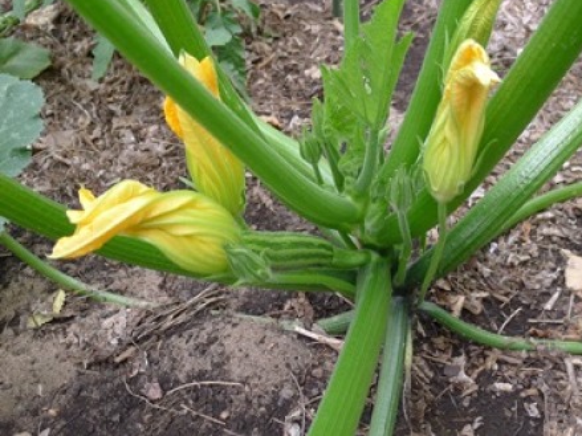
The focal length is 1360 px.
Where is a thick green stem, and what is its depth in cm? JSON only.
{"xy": [357, 357], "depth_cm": 77.3}
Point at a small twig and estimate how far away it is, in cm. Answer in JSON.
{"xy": [203, 384], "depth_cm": 90.3}
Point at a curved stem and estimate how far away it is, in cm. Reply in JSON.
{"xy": [435, 252], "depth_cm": 81.5}
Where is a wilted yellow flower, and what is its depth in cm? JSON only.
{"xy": [153, 224], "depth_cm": 69.0}
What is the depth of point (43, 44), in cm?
117.7
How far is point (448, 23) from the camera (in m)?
0.78
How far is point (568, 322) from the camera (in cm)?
92.6
